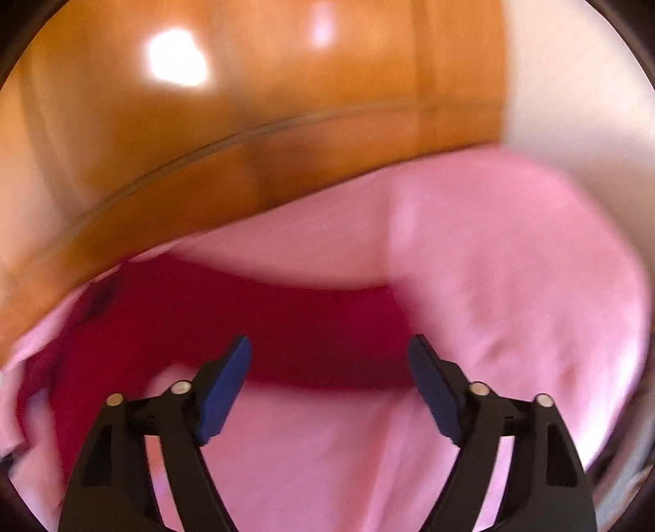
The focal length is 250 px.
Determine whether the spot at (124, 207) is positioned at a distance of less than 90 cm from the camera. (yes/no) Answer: Yes
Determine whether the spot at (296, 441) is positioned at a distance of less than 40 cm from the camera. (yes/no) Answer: Yes
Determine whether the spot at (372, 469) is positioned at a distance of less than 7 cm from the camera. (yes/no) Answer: No
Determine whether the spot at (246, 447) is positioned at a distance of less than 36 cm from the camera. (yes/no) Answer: Yes
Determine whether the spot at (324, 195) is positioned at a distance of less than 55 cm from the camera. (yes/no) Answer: Yes
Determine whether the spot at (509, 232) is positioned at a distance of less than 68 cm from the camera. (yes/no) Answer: Yes
